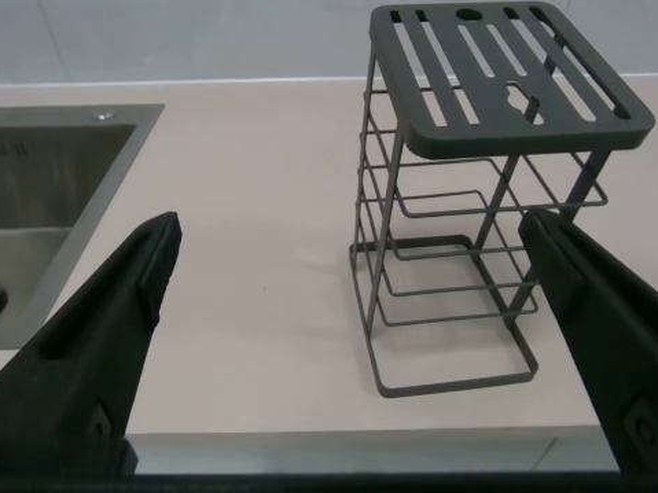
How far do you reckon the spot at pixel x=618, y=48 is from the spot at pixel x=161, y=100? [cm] Somewhere around 72.2 cm.
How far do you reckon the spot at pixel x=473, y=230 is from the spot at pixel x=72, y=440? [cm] Somewhere around 42.9 cm.
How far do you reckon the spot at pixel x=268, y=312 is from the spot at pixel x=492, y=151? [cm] Somewhere around 23.6 cm.
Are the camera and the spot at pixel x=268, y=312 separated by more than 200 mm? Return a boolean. True
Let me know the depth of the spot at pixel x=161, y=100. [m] 0.670 m from the camera.
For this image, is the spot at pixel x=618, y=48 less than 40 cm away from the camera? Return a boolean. False
